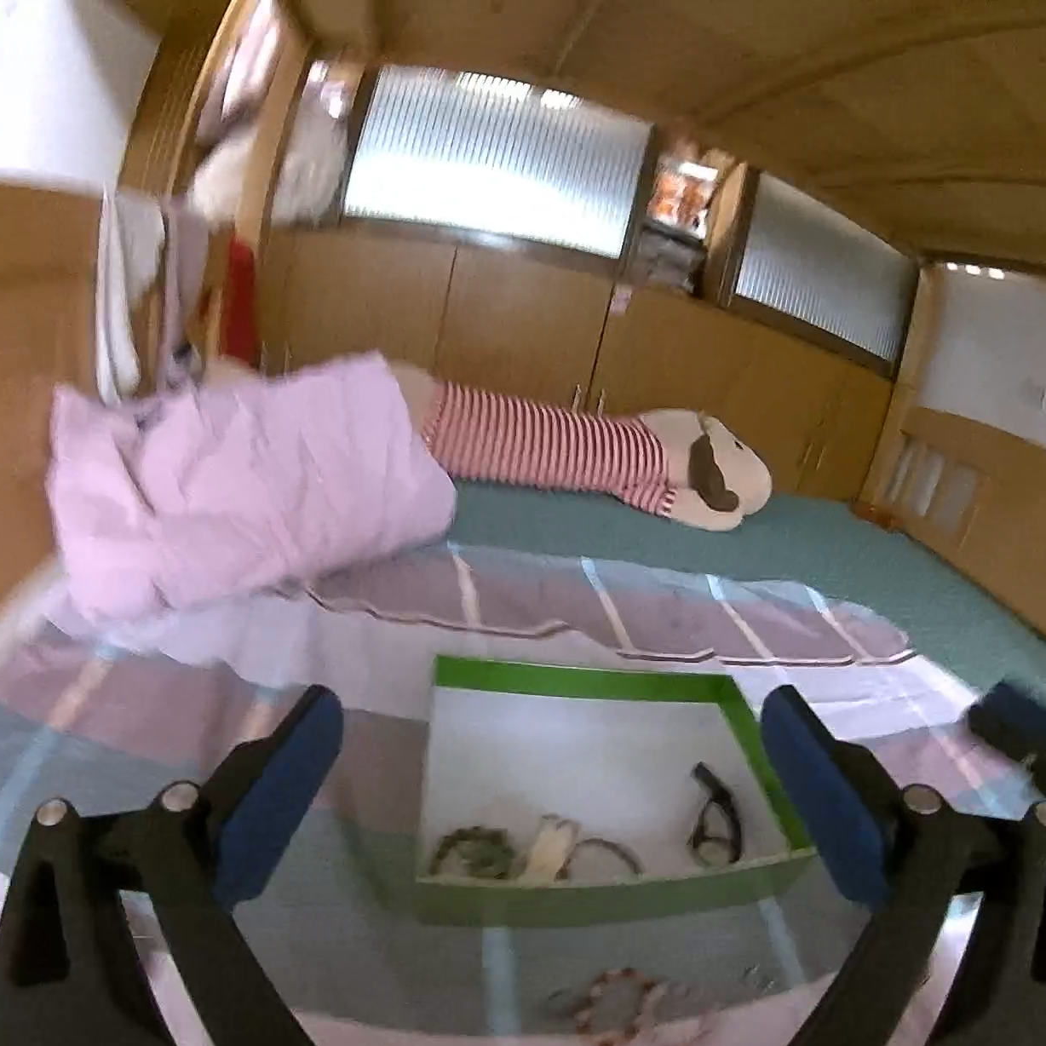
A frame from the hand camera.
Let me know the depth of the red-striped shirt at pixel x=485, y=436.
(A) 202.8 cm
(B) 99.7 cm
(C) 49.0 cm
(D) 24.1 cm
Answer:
(B) 99.7 cm
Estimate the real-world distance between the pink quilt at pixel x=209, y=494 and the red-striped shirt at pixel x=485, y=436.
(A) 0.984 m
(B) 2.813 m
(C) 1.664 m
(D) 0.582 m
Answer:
(D) 0.582 m
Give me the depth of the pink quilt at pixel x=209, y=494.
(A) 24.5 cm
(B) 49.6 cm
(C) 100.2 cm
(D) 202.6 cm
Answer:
(B) 49.6 cm
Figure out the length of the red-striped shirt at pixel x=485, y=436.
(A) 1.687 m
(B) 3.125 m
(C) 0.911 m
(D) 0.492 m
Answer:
(D) 0.492 m
